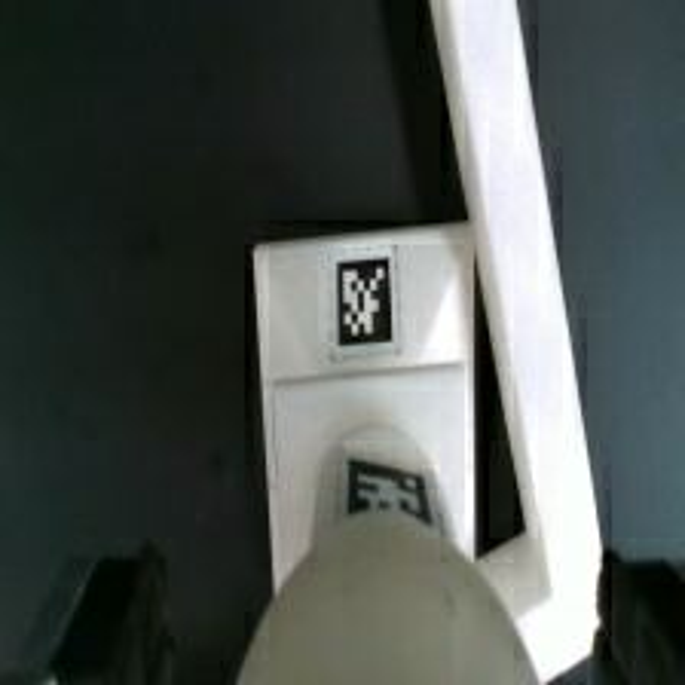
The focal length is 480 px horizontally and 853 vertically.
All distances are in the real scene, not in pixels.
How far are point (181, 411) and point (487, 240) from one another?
0.130 metres

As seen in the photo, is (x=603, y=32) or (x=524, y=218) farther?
(x=603, y=32)

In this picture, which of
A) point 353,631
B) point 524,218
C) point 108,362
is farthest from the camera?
point 108,362

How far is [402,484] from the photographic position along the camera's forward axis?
0.123 meters

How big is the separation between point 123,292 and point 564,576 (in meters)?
0.182

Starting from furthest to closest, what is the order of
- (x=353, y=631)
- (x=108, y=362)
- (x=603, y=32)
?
(x=108, y=362), (x=603, y=32), (x=353, y=631)

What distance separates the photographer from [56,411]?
0.675 ft

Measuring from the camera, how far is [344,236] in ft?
0.598

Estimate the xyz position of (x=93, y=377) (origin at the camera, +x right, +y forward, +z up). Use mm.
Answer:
(-107, 204, -10)

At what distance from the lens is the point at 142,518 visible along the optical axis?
0.212m

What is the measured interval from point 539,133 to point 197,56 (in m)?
0.132

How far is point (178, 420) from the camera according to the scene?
0.205 metres

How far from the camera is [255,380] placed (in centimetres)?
20.2

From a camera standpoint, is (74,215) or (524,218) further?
(74,215)

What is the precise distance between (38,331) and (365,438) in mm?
150

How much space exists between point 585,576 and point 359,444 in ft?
0.334

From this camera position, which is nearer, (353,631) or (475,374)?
(353,631)

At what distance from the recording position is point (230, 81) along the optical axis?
18.6cm

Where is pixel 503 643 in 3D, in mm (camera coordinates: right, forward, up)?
(23, 73, -26)

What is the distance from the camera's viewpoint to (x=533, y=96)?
185 mm

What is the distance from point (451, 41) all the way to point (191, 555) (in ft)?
0.525

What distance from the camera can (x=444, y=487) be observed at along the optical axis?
140 mm

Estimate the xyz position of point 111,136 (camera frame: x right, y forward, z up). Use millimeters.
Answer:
(-92, 190, 44)
